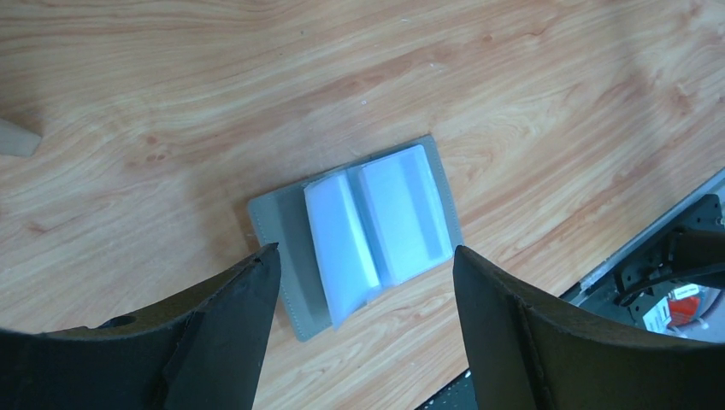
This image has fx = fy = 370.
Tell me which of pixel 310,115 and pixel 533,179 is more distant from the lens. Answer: Pixel 533,179.
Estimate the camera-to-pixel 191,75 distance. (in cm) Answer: 23.2 cm.
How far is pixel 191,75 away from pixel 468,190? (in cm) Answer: 22.8 cm.
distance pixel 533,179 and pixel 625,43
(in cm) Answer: 19.2 cm.
